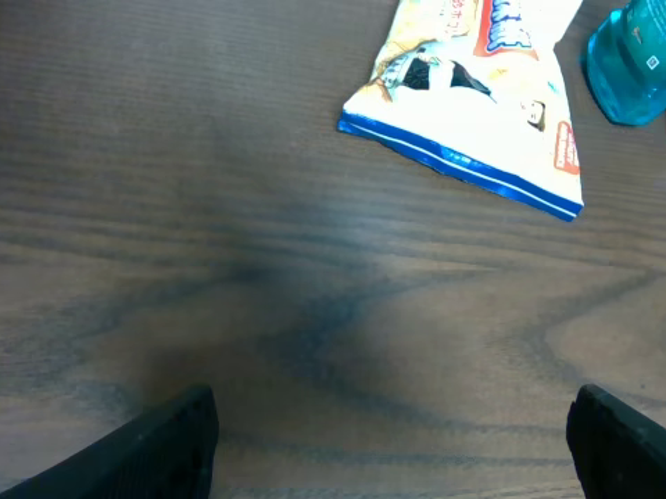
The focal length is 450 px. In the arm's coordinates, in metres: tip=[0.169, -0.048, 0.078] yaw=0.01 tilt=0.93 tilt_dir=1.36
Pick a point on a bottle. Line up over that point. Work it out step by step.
Bottle: pixel (659, 36)
Where the gripper would land: (319, 433)
Offset right in the picture ≈ 0.171 m
Offset up in the picture ≈ 0.212 m
Picture right, in the arm's axes = (cos(yaw), sin(yaw)) = (cos(0.01), sin(0.01)) = (1.000, 0.010)
Picture up, in the arm's axes = (-sin(yaw), cos(yaw)) = (-0.010, 1.000)
Move = offset right × picture right + offset up × picture up = 0.171 × (1.000, 0.010) + 0.212 × (-0.010, 1.000) = (0.169, 0.214) m
Goal = tip + move = (0.169, -0.048) + (0.169, 0.214) = (0.338, 0.166) m
Length of the move = √(0.169² + 0.214²) = 0.273 m
Already lined up (within 0.02 m)? 0.273 ≥ 0.02, so no
